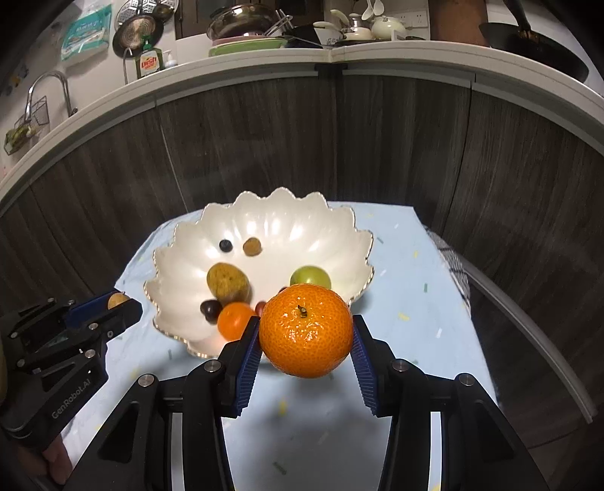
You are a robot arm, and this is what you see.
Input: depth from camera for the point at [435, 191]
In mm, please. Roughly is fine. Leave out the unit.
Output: 383
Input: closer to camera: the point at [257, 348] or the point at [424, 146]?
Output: point at [257, 348]
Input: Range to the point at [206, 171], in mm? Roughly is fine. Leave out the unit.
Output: 489
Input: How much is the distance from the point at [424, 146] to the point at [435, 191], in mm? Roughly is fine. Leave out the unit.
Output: 89
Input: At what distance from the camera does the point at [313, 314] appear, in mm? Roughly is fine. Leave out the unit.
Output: 95
